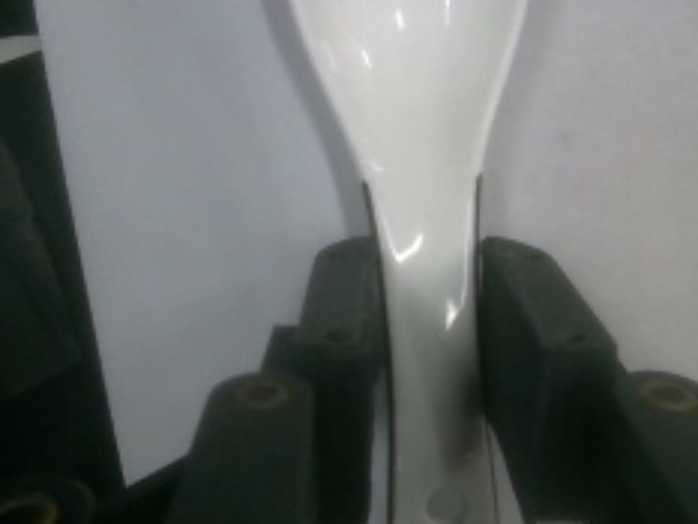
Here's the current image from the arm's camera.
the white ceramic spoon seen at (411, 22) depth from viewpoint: 9.0 centimetres
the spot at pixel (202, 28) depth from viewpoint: 12.0 centimetres
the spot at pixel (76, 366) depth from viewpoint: 17.7 centimetres
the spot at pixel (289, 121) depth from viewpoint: 11.7 centimetres
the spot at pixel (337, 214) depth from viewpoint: 11.5 centimetres
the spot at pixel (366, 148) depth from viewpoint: 9.1 centimetres
